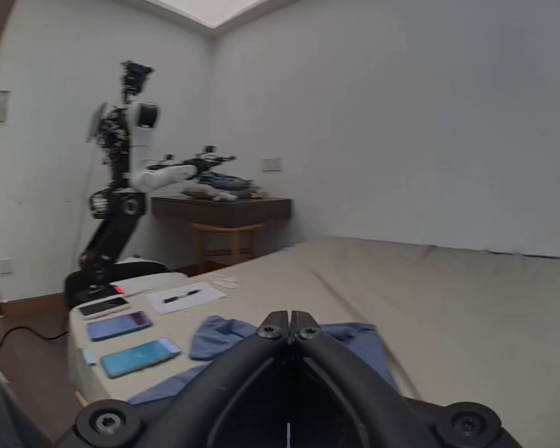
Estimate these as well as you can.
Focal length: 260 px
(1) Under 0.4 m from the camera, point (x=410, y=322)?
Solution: No
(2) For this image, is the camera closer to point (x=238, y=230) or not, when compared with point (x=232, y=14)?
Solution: Yes
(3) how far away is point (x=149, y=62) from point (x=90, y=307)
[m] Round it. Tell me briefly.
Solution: The distance is about 2.0 m.
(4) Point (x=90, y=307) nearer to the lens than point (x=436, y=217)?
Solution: Yes
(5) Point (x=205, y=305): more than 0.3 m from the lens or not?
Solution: Yes
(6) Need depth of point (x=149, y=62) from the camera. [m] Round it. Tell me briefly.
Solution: Point (x=149, y=62) sits about 1.7 m away.
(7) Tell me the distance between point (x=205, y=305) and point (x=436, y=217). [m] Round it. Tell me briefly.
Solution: approx 1.3 m
